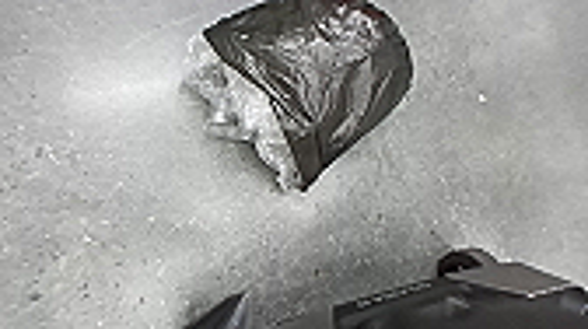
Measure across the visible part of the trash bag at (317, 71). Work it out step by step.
Actual span ≈ 24.0 cm
Edge pixels: (270, 99), (393, 26)
Apparent span = √((393 − 270)² + (99 − 26)²) = 143 px
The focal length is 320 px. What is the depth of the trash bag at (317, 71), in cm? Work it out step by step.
Depth = focal length × actual span / apparent span = 320 × 24.0 / 143 = 53.7 cm
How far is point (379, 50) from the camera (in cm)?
52.5
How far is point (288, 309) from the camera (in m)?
0.639
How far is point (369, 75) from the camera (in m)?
0.531
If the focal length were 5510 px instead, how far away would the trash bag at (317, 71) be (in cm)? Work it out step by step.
Depth = focal length × actual span / apparent span = 5510 × 24.0 / 143 = 924.8 cm
